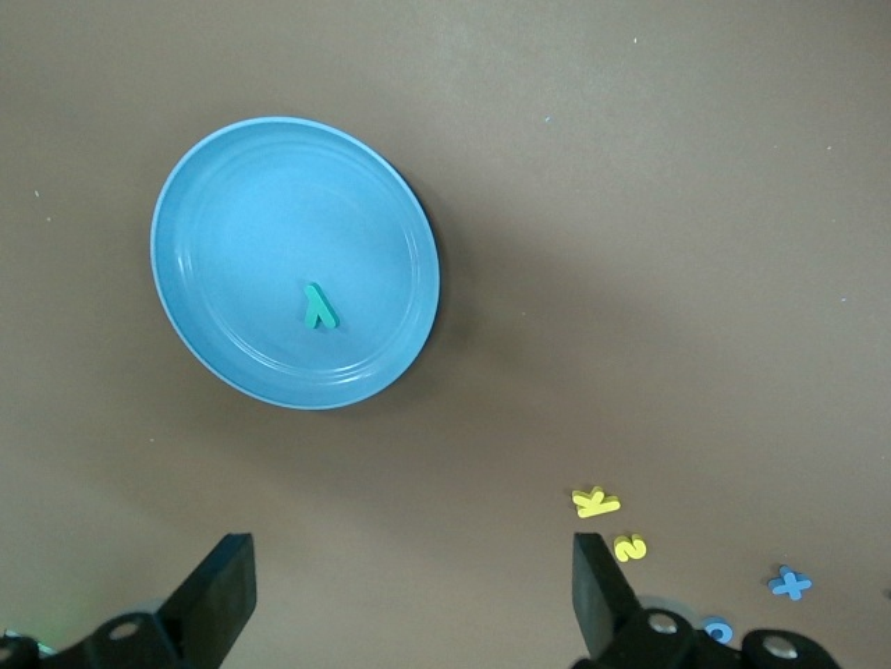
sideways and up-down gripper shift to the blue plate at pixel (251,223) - 5 inches to the left; 5 inches up
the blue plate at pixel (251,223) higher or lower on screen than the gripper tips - higher
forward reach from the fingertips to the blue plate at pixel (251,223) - 8 inches
